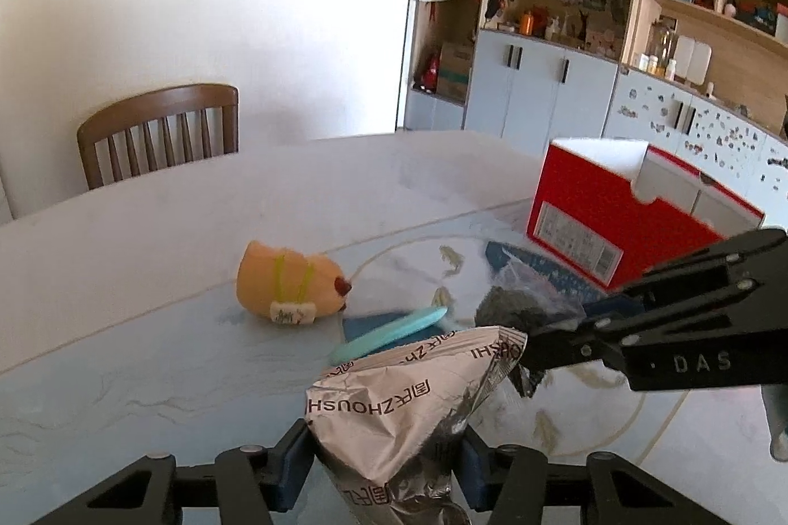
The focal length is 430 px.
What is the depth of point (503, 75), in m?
2.20
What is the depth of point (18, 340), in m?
0.25
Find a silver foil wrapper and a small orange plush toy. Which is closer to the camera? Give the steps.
Silver foil wrapper: pixel (386, 418), depth ≈ 13.0 cm
Small orange plush toy: pixel (283, 285), depth ≈ 26.5 cm
Comparison: 13.0 < 26.5
Closer: silver foil wrapper
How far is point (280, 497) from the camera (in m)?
0.10
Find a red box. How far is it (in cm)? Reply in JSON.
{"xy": [615, 206], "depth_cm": 32.7}
